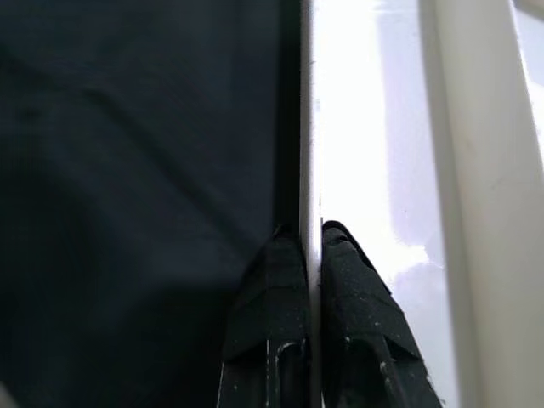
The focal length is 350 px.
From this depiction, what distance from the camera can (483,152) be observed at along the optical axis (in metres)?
0.150

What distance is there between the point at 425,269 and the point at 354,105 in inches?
3.14

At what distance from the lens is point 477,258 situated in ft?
0.476

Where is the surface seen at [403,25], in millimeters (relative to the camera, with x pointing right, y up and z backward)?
(71, 95, -188)

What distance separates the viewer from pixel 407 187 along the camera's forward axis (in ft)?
0.506

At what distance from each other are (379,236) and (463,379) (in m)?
0.063

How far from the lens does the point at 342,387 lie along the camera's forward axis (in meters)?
0.062

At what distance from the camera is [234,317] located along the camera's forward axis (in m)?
0.065

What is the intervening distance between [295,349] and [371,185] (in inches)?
4.09

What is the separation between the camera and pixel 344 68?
168 millimetres

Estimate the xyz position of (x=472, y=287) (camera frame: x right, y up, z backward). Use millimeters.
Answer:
(84, -38, -145)

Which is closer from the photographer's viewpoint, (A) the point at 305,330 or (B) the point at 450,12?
(A) the point at 305,330

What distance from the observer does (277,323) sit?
6.2cm

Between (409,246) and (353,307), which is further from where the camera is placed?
(409,246)

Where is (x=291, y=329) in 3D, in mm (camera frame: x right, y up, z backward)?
(3, -23, -61)

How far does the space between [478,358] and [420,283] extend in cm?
3.6

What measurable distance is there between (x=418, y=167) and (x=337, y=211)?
4.9cm

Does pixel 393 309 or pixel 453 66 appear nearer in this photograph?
pixel 393 309

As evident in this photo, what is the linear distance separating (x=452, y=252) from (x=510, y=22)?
0.100 metres

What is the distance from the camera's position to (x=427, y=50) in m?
0.184

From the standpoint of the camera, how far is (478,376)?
0.134 meters
